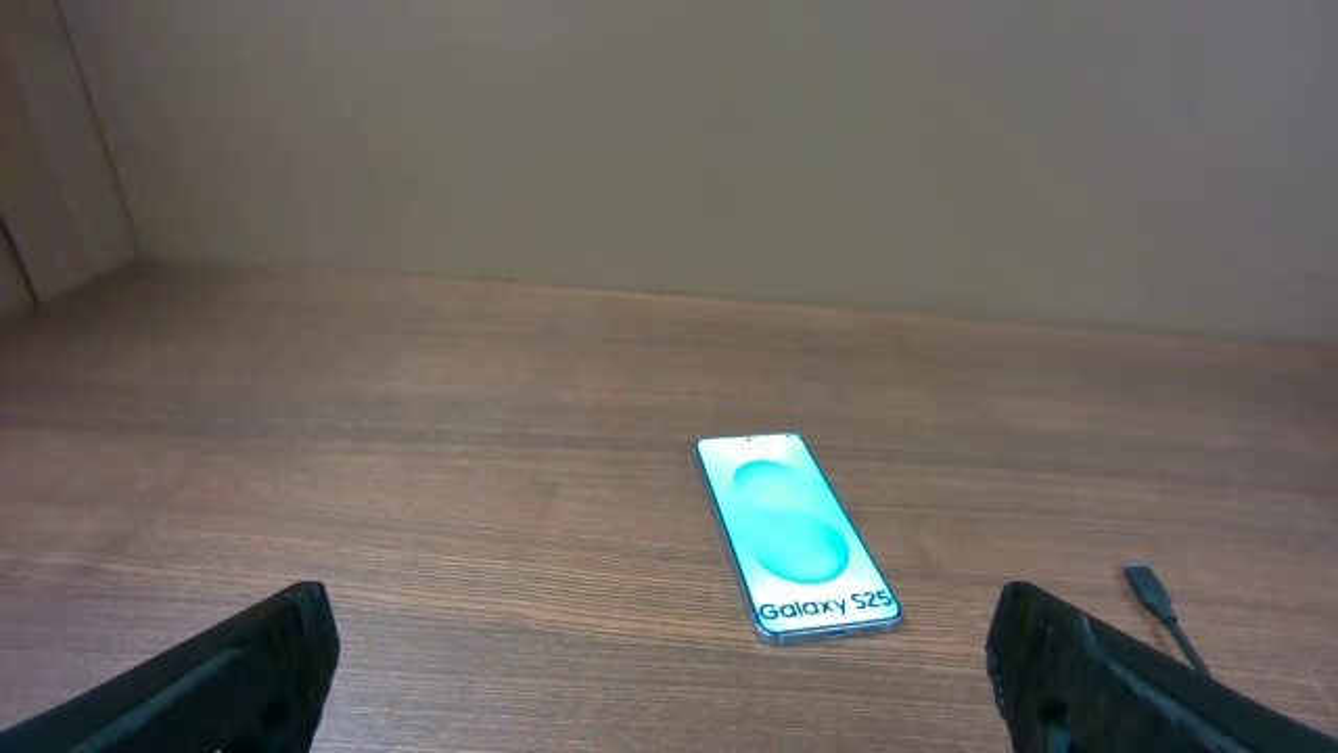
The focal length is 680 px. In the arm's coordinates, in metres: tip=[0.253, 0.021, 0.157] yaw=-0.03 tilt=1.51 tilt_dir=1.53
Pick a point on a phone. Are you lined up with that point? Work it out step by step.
Phone: at (820, 595)
Spot straight below the gripper: below the picture
Error right in the picture ~ 0.081 m
Error up in the picture ~ 0.159 m
Picture right, in the arm's axes = (cos(yaw), sin(yaw)) = (cos(-0.03), sin(-0.03)) = (1.000, -0.030)
Picture up, in the arm's axes = (-sin(yaw), cos(yaw)) = (0.030, 1.000)
Move = error right * picture right + error up * picture up = 0.081 * (1.000, -0.030) + 0.159 * (0.030, 1.000) = (0.086, 0.157) m
New position = tip + move = (0.253, 0.021) + (0.086, 0.157) = (0.339, 0.178) m
Distance to move = sqrt(0.086**2 + 0.157**2) = 0.179 m
Lined up (within 0.02 m)? 0.179 >= 0.02, so no
